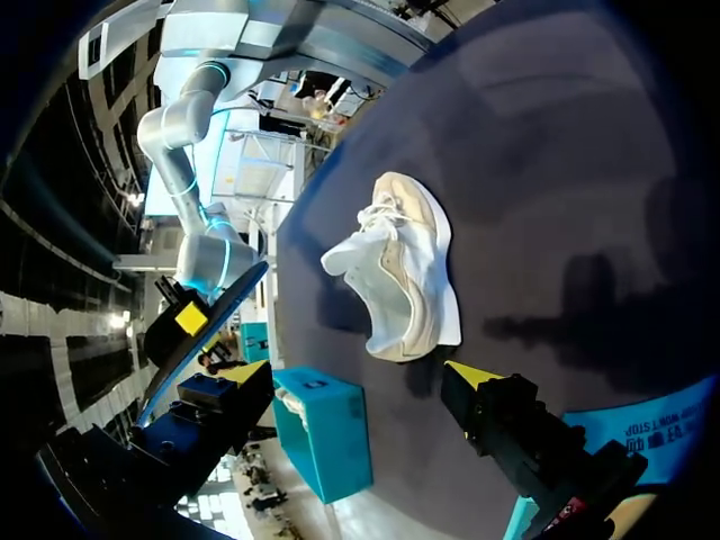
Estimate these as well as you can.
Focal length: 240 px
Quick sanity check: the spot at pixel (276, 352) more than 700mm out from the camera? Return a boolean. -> true
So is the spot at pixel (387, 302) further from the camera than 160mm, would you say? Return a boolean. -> true
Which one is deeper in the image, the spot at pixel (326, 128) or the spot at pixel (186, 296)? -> As for the spot at pixel (186, 296) and the spot at pixel (326, 128), the farther away is the spot at pixel (326, 128).
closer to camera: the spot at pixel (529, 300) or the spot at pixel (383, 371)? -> Out of the spot at pixel (529, 300) and the spot at pixel (383, 371), closest to the camera is the spot at pixel (529, 300).
